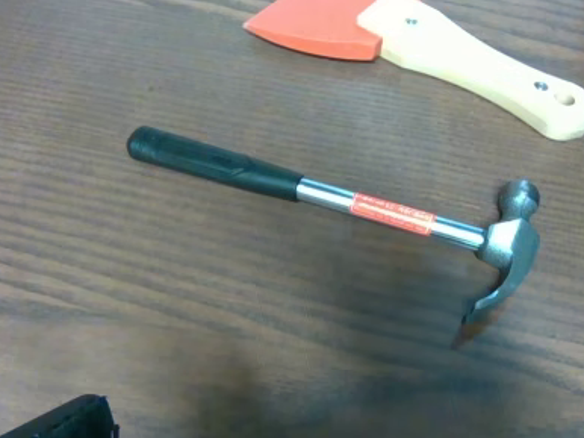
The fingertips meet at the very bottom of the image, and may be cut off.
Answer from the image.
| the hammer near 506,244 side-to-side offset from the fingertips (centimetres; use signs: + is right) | 6.0 |
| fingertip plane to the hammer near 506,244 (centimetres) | 10.7 |
